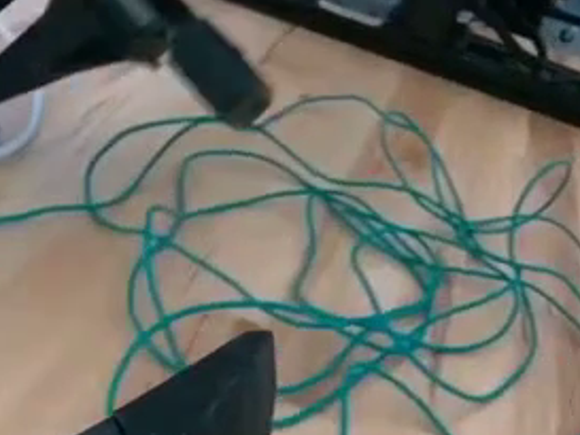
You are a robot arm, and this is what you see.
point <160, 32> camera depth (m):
0.254
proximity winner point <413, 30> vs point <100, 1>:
point <100, 1>
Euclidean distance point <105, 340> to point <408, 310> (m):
0.121
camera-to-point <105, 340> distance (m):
0.245
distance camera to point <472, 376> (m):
0.266
